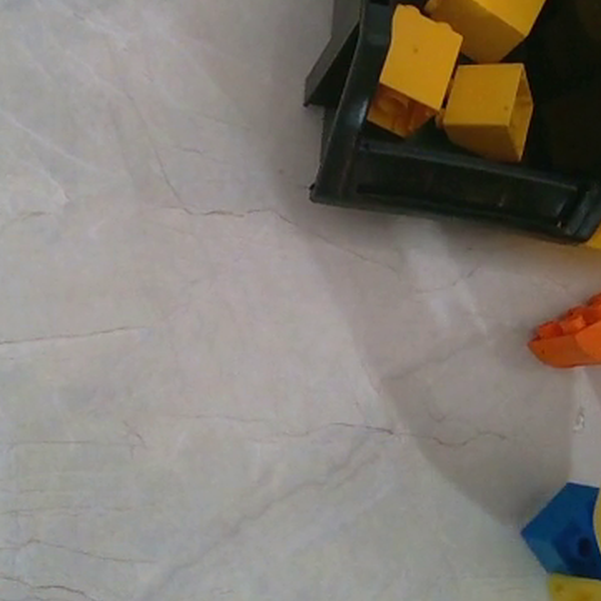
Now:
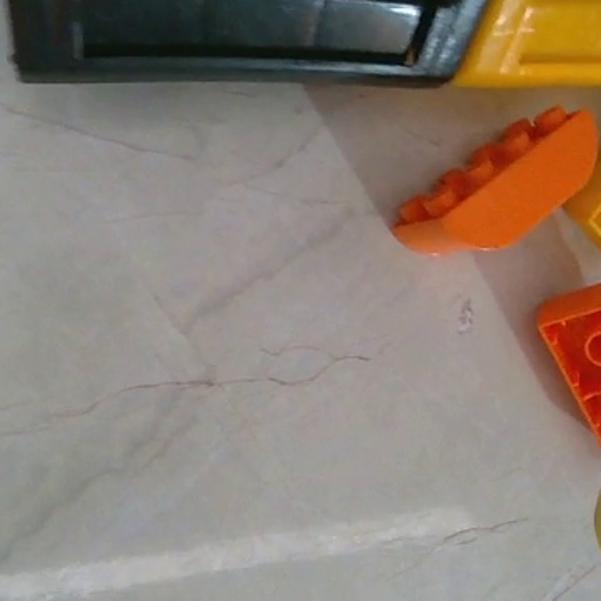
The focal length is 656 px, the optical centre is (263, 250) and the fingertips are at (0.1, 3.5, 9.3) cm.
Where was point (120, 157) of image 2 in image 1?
[349, 261]
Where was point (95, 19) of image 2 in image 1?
[370, 169]
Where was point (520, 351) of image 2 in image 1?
out of view
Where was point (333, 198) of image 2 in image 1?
[489, 314]
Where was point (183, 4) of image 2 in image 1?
[426, 168]
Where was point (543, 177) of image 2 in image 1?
out of view
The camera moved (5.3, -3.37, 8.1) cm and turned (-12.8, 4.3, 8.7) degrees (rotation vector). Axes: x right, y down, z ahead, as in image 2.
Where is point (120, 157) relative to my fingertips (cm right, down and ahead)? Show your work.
Same point in image 1: (349, 261)
Lens distortion: small
Corrected for the turn = (349, 261) rotated by (12.8, -4.3, -8.7) degrees = (290, 104)
Disparity in x = 290 - 120 = 170 px
Pixels from centre = 290 - 263 = 27 px
Depth = (focal length * move right - pixels from centre * move ahead) / disparity = (656 * 5.3 - 27 * 8.1) / 170 = (3476.8 - 218.7) / 170 = 3258.1 / 170 = 19.2 cm
Right of the camera = (x - centre x) * depth / focal length = (120 - 263) * 19.2 / 656 = -4.2 cm
Down from the camera = (y - centre y) * depth / focal length = (157 - 250) * 19.2 / 656 = -2.7 cm
From the fingertips = (right, down, depth) - fingertips = (-4.2, -2.7, 19.2) - (0.1, 3.5, 9.3) = (-4.3, -6.2, 9.9) cm
Between the fingers? no
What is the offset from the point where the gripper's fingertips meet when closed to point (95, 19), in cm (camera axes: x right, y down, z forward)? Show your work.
Same point in image 1: (370, 169)
Lens distortion: small
Corrected for the turn = (370, 169) rotated by (12.8, -4.3, -8.7) degrees = (299, 3)
Disparity in x = 299 - 95 = 204 px
Pixels from centre = 299 - 263 = 36 px
Depth = (focal length * move right - pixels from centre * move ahead) / disparity = (656 * 5.3 - 36 * 8.1) / 204 = (3476.8 - 291.6) / 204 = 3185.2 / 204 = 15.6 cm
Right of the camera = (x - centre x) * depth / focal length = (95 - 263) * 15.6 / 656 = -4.0 cm
Down from the camera = (y - centre y) * depth / focal length = (19 - 250) * 15.6 / 656 = -5.5 cm
From the fingertips = (right, down, depth) - fingertips = (-4.0, -5.5, 15.6) - (0.1, 3.5, 9.3) = (-4.1, -9.0, 6.3) cm
Between the fingers? no
